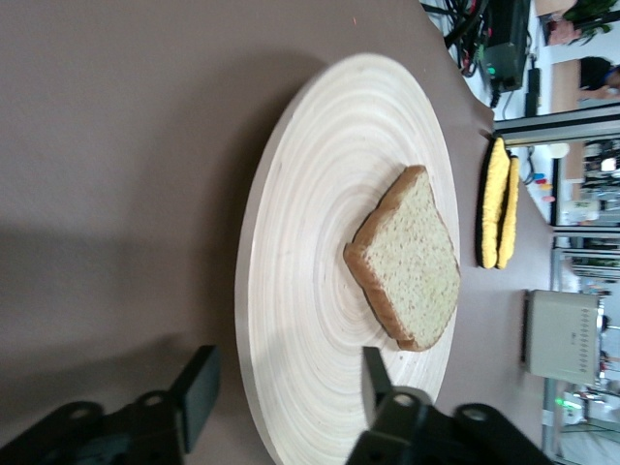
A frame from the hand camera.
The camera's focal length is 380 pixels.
Do we move right or left to line up with the toast seen at [407, 257]?
Right
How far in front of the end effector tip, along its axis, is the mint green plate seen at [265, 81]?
I can't see the mint green plate here.
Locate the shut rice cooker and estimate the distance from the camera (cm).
The camera can't see the shut rice cooker from here.
Does this frame include the plate? Return a boolean.
True
